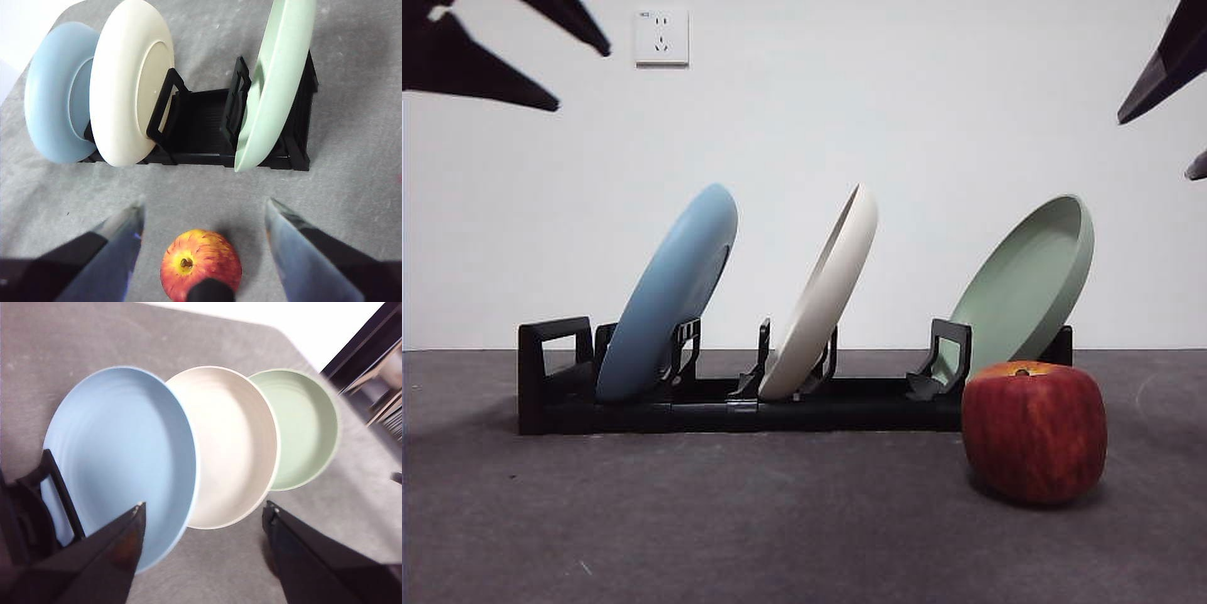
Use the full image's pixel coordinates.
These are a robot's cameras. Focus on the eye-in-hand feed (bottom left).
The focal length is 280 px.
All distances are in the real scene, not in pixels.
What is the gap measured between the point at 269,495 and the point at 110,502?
0.986ft

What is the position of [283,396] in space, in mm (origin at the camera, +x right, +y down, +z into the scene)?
(131, -95, 479)

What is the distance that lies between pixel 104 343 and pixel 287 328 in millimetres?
750

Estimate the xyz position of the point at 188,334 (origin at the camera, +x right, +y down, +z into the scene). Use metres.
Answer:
(-0.042, -0.296, 0.716)

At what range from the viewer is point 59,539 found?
0.295m

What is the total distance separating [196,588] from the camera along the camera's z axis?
1.161 feet

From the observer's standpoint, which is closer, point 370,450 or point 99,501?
point 99,501

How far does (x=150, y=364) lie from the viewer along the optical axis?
1.883ft

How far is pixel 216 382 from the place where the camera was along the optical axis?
14.22 inches

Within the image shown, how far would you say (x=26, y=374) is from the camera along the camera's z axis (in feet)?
1.399

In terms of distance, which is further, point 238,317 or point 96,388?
point 238,317

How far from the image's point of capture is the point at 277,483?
44.6 centimetres

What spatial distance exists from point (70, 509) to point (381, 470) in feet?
2.529

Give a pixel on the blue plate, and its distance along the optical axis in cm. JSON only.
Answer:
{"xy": [120, 459], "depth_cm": 30.6}

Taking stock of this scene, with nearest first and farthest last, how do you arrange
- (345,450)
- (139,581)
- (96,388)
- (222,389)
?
(96,388) < (139,581) < (222,389) < (345,450)

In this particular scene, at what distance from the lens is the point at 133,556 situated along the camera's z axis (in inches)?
4.44

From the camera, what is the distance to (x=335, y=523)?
0.545 metres

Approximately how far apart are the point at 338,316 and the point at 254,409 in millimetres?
993
